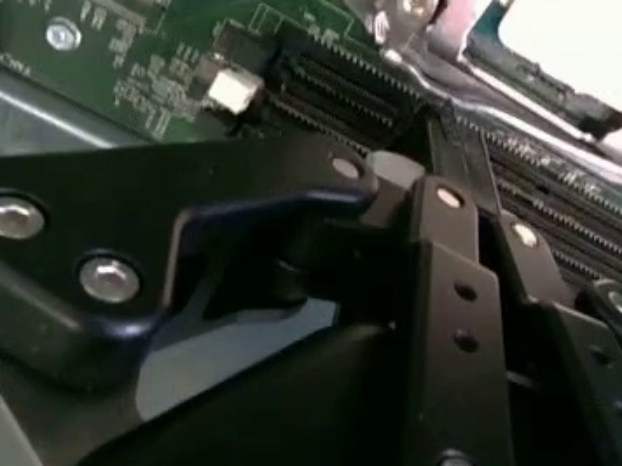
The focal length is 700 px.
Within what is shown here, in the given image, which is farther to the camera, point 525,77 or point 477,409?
point 525,77

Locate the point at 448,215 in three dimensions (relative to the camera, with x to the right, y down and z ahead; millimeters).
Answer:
(23, -3, 114)

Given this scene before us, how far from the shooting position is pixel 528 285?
10.8cm

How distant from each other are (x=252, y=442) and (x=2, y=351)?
1.11 inches

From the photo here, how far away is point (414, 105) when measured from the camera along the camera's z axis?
0.162m

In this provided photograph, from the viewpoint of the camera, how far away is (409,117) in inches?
6.41

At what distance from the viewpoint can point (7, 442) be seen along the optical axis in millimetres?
73

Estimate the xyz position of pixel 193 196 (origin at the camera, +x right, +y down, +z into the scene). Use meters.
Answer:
(-0.015, -0.005, 0.094)

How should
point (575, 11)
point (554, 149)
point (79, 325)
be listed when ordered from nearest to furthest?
point (79, 325), point (575, 11), point (554, 149)

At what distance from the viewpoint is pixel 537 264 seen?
0.117 metres

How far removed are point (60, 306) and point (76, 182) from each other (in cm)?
2.1

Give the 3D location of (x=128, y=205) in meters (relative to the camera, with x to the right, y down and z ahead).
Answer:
(-0.022, -0.004, 0.088)

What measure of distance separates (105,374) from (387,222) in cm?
5.4

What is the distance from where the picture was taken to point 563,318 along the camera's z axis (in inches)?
3.86

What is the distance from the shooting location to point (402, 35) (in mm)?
150

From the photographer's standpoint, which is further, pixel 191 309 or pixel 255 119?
pixel 255 119

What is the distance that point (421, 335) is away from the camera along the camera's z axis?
82mm

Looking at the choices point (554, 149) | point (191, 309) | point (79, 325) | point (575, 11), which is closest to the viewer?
point (79, 325)

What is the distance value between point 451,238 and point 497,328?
0.022 meters

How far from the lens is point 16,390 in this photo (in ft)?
0.244

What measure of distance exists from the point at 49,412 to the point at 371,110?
4.34 inches
